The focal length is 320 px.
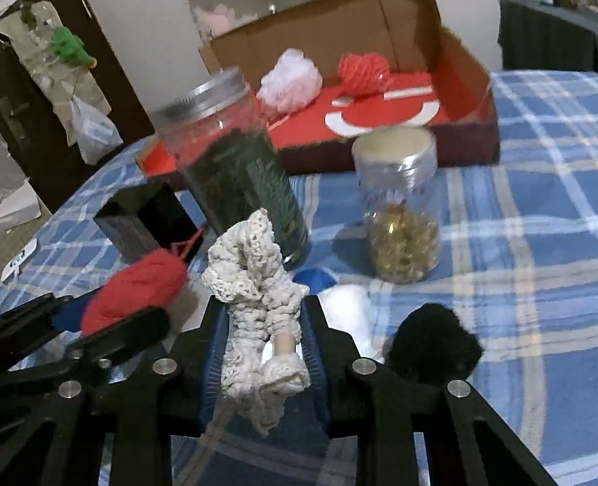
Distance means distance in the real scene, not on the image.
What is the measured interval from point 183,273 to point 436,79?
39.6 cm

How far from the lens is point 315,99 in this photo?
1.396ft

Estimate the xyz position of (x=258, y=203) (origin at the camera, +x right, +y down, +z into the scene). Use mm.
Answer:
(-22, -22, 173)

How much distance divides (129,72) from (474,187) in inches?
71.39

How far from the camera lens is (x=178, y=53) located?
126.6 centimetres

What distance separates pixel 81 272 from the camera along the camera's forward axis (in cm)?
28.9

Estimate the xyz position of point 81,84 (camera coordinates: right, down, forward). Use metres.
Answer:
(-1.012, -0.748, 1.100)

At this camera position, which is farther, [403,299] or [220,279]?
[403,299]

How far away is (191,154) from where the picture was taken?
0.496ft

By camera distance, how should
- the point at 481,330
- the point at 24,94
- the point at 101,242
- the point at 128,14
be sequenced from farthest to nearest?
the point at 128,14, the point at 24,94, the point at 101,242, the point at 481,330

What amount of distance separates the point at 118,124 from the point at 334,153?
158.6 cm

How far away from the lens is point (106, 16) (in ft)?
3.700

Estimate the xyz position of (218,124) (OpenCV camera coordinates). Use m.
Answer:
(-0.038, -0.057, 0.142)

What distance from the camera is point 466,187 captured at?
207 millimetres

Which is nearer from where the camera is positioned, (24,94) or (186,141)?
(186,141)

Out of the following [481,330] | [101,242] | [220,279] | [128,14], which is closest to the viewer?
[220,279]

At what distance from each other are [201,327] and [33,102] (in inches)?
59.03

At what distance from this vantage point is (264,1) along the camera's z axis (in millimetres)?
1021

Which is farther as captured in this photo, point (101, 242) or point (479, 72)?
point (101, 242)

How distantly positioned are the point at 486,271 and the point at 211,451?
174mm

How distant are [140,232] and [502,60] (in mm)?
1402

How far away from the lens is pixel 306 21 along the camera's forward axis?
1.255 feet

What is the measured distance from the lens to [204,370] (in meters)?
0.077
